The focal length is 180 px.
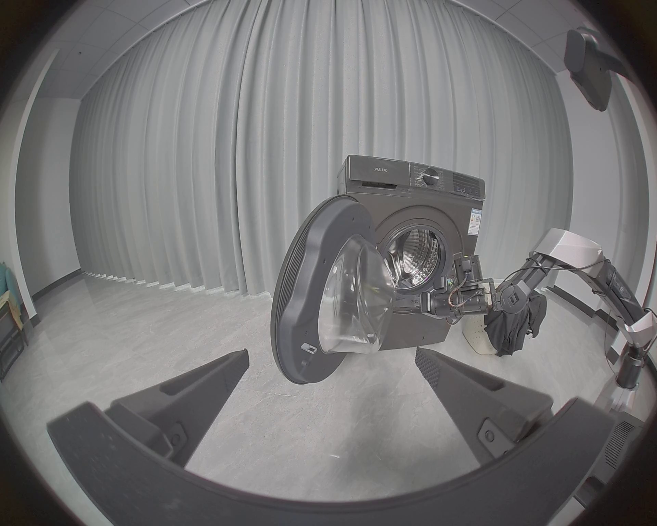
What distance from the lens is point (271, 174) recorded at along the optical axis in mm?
1019

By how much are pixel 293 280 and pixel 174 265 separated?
1.581 meters

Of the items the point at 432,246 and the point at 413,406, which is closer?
the point at 413,406

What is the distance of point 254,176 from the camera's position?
1.032 metres

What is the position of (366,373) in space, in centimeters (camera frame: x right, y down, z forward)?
(17.0, 48.9, 69.5)

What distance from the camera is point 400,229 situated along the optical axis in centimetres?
61.5

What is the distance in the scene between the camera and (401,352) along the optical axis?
0.803 meters

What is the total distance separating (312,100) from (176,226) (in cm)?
134.1

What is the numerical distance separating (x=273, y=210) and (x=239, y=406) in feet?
3.464

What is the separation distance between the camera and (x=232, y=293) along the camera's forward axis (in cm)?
129.8

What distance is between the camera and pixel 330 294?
315 millimetres

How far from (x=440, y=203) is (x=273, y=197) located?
932 millimetres

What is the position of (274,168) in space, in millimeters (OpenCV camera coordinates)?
(-336, -594, 1017)

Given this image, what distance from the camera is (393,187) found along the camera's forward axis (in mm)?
560

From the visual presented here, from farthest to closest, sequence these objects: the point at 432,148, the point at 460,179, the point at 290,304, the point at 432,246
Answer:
the point at 432,148, the point at 432,246, the point at 460,179, the point at 290,304

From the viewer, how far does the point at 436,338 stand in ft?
2.655

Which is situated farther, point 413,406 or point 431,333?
point 431,333

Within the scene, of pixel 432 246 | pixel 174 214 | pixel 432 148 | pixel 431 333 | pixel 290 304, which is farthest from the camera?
pixel 174 214

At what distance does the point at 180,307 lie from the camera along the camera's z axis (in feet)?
3.462

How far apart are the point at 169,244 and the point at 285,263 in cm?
153.5

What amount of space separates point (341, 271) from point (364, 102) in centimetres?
113.3

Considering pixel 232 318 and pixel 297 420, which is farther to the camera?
pixel 232 318

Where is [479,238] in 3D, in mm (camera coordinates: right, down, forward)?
(1178, -185, 1122)
